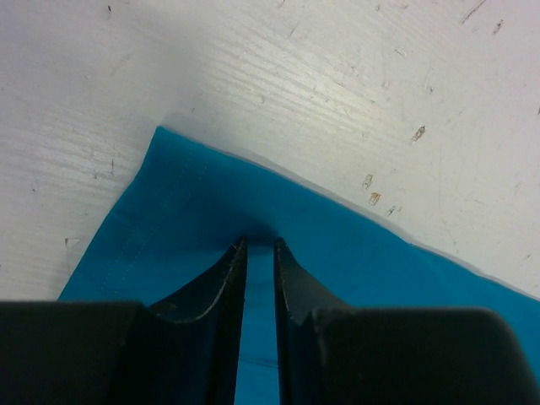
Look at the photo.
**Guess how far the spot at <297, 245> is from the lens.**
About 16.5 cm

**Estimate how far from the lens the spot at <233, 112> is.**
About 13.3 cm

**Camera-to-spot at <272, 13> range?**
About 12.1 cm

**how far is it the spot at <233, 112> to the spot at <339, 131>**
About 4.8 cm

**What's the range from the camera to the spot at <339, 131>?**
About 14.7 cm

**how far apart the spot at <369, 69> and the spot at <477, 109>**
About 6.4 cm

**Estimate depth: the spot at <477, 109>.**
About 15.9 cm

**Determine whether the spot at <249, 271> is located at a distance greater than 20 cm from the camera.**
No

